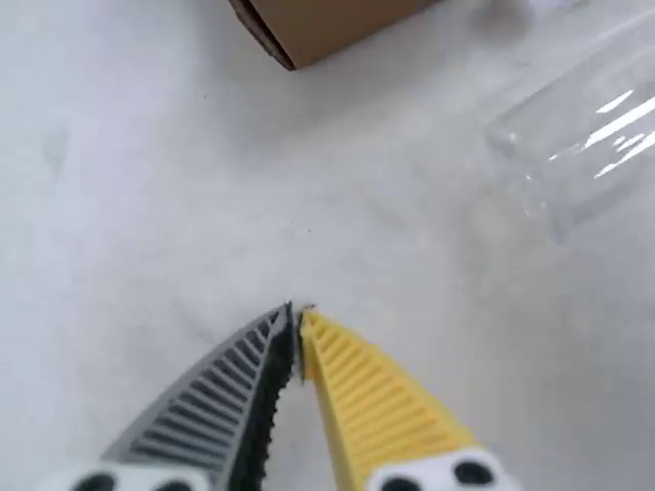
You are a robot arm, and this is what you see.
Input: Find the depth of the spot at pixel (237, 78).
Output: About 194mm.
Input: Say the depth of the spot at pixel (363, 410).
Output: About 97mm.
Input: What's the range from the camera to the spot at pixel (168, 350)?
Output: About 181mm.
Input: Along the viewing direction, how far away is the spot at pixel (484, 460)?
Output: About 81mm.
